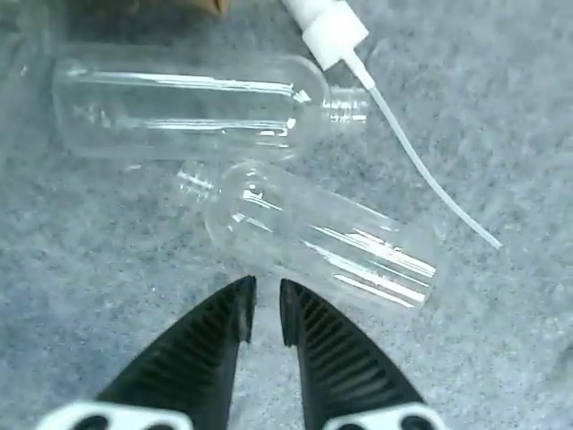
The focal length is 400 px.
the surface at 213,218 camera depth (cm) = 19.0
proximity winner the surface at 123,132 vs the surface at 401,348 = surface at 123,132
the surface at 401,348 distance from the surface at 96,372 (cm) = 15.5
depth at the surface at 96,372 (cm) = 20.1
estimated 3D distance, the surface at 213,218 to the surface at 358,48 (cm) = 10.1
line length the surface at 423,102 to the surface at 486,72 (cm) = 3.2
